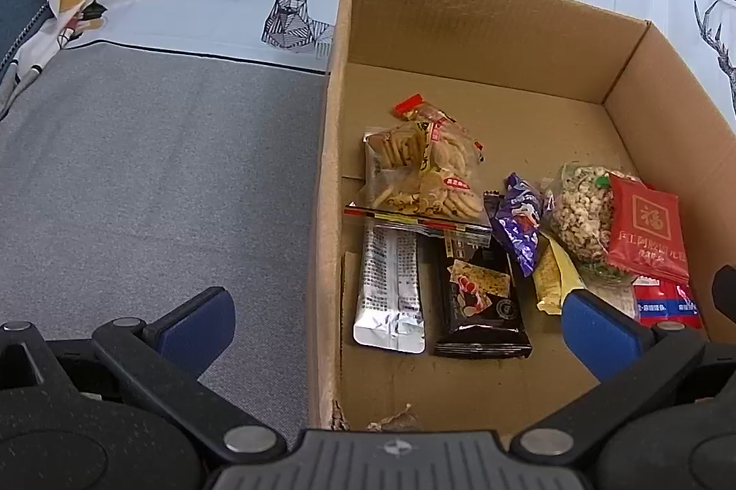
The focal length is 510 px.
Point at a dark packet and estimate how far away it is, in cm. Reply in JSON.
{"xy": [481, 310], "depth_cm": 27.0}
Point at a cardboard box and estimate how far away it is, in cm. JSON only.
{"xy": [552, 80], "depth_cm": 45.9}
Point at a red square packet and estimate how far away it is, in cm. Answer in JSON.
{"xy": [646, 234], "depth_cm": 27.7}
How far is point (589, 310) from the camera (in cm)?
11.9
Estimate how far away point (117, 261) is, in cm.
29.1
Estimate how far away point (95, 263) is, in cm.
28.4
